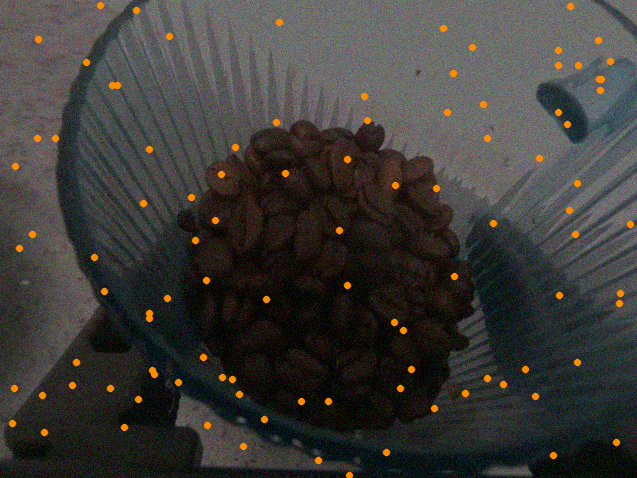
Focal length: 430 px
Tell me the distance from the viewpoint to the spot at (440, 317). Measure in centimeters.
11.7 cm
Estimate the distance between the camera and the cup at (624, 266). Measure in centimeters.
9.8 cm
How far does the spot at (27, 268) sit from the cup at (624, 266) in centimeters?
25.6 cm
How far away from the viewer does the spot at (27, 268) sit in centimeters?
22.2 cm
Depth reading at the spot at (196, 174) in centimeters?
11.7 cm
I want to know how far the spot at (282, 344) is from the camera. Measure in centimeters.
10.4 cm
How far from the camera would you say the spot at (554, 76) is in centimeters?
11.7 cm
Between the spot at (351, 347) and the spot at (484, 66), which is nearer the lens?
the spot at (351, 347)
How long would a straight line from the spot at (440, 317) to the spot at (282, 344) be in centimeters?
4.4 cm
